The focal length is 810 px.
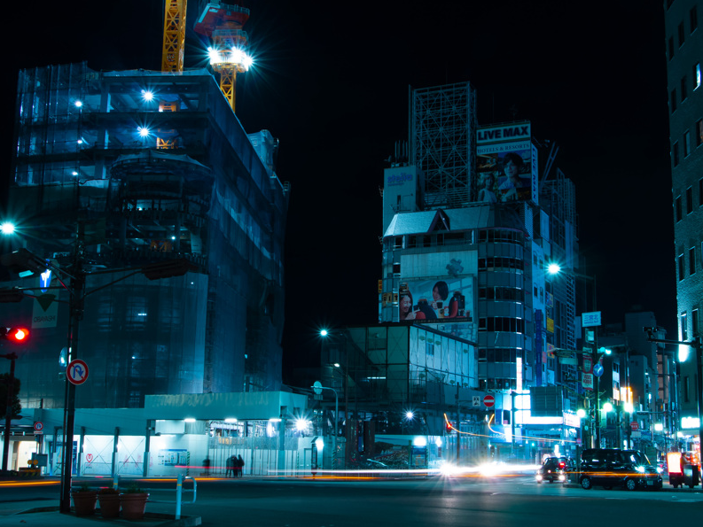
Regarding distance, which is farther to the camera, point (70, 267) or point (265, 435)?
point (265, 435)

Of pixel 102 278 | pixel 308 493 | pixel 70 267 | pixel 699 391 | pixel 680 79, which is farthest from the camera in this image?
pixel 102 278

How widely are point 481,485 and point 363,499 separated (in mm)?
14976

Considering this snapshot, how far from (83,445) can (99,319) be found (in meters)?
13.6

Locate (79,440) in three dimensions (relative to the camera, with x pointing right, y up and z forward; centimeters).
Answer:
(-1956, -1275, 5884)

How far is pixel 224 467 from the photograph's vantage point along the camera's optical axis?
188ft

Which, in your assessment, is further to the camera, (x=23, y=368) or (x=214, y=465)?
(x=23, y=368)

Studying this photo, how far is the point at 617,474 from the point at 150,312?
45.0 metres

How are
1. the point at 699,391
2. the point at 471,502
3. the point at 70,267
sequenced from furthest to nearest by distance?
the point at 699,391, the point at 471,502, the point at 70,267

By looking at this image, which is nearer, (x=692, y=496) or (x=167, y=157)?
(x=692, y=496)

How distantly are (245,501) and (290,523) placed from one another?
8.53 meters

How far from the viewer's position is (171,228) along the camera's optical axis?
3026 inches

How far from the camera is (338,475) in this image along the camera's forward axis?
55.0 m

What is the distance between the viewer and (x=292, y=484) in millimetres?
43710

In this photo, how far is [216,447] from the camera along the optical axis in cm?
5908

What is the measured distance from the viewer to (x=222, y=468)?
5727 cm

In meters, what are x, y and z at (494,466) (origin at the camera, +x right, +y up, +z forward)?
(12.46, -17.72, 70.44)

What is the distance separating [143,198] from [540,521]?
211 ft

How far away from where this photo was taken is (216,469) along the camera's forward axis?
186ft

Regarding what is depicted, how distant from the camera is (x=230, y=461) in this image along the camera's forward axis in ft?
174

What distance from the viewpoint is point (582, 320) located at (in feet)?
248

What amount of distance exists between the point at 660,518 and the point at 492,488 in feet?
59.2

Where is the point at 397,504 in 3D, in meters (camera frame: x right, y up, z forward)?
(1.53, -7.99, 26.83)
